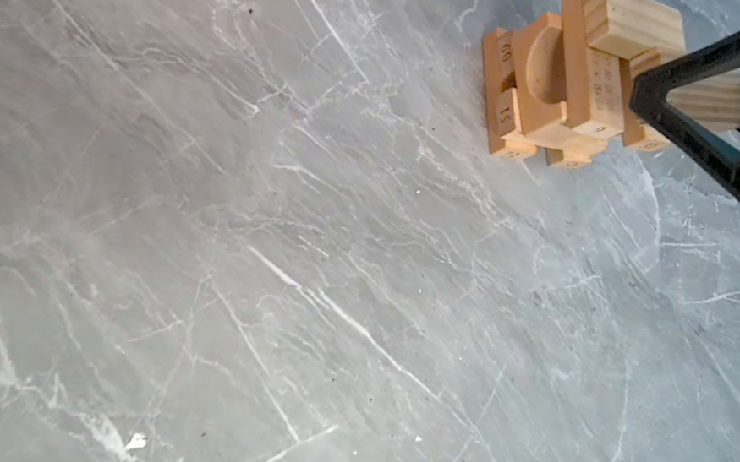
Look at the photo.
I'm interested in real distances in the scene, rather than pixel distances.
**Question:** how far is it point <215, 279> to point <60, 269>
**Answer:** 0.064 metres

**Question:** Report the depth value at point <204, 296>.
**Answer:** 0.256 metres

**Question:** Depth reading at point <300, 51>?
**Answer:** 0.303 metres

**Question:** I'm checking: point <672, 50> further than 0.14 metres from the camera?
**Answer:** yep

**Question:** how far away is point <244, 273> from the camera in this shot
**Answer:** 0.267 metres

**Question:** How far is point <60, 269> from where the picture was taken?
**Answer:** 0.230 metres

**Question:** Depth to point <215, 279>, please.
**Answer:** 0.260 metres

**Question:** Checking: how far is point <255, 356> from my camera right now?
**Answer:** 0.263 metres

